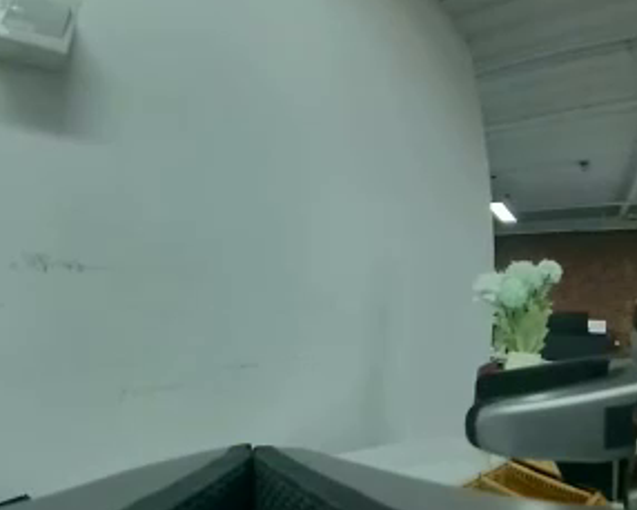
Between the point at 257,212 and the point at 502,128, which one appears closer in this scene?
the point at 257,212

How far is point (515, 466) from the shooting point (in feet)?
1.26

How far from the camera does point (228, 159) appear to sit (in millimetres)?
490

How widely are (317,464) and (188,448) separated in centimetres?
40.9

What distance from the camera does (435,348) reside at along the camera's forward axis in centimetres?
111.8

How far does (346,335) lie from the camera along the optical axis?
703 mm

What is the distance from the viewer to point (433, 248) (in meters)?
1.13

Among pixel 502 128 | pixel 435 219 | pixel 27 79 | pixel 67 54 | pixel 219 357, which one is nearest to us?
pixel 27 79

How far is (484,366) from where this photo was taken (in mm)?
1688

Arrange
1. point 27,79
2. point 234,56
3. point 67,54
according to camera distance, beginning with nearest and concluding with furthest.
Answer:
point 27,79 < point 67,54 < point 234,56

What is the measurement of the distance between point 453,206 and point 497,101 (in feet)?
6.74

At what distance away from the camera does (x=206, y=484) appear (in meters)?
0.08

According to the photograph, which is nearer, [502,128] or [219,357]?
[219,357]

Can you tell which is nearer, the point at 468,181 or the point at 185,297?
the point at 185,297

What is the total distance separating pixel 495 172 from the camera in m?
4.19

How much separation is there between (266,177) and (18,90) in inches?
14.82

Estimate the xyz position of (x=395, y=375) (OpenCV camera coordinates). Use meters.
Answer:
(0.213, 0.318, 0.880)

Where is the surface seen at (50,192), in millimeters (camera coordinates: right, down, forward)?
(-287, -74, 291)

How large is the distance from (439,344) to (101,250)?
1.11 metres

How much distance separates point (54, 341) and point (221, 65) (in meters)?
0.47

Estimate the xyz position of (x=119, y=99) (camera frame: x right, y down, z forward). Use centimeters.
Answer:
(-24.3, -20.4, 35.8)

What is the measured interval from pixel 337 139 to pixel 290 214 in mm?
244

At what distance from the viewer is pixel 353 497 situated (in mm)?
73
